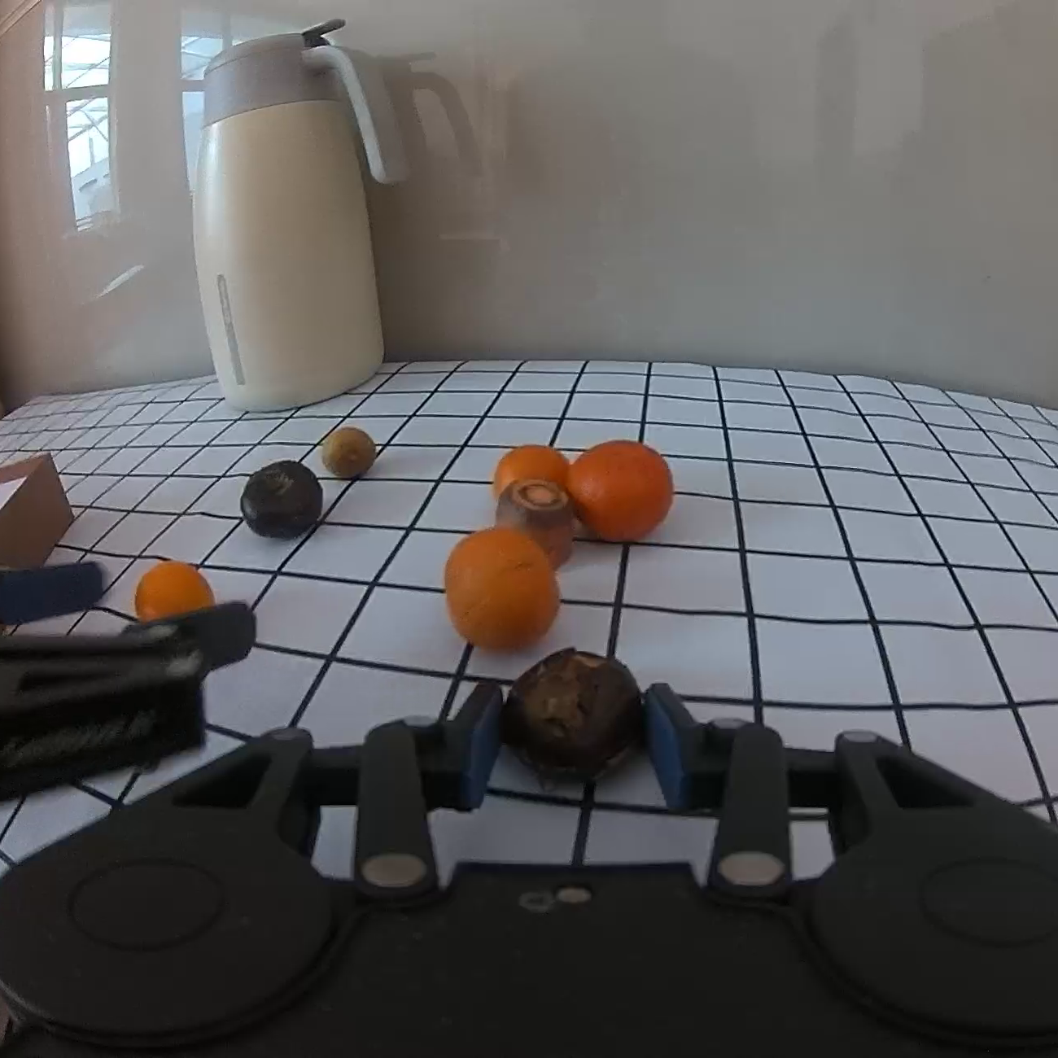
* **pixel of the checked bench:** (x=874, y=521)
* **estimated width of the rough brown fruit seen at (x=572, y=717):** 0.03 m
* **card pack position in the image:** no card pack in this image
